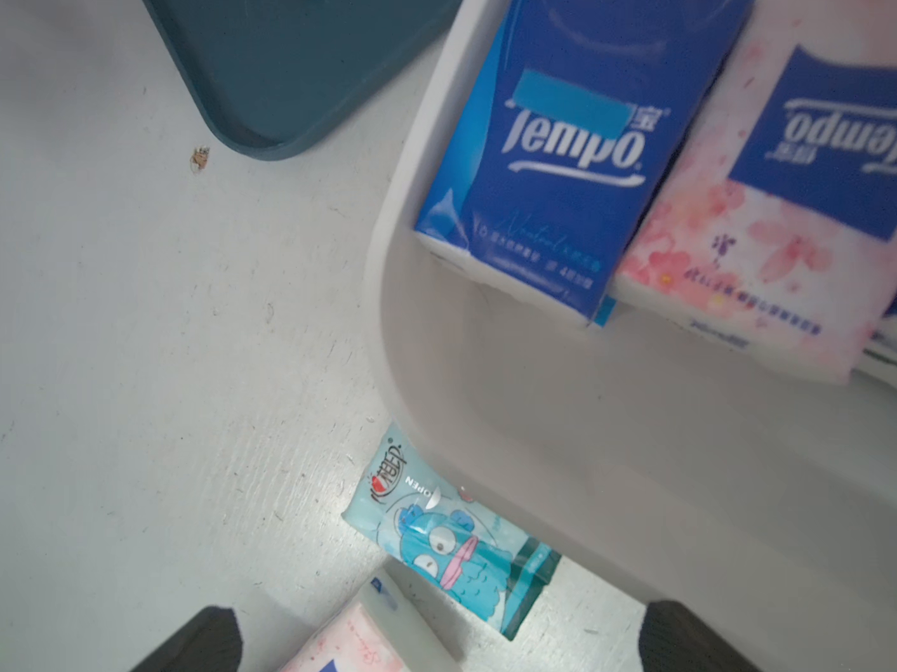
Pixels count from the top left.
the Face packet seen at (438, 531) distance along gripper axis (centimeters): 5.5
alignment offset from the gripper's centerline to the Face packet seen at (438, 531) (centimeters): 0.8 right, 3.2 down
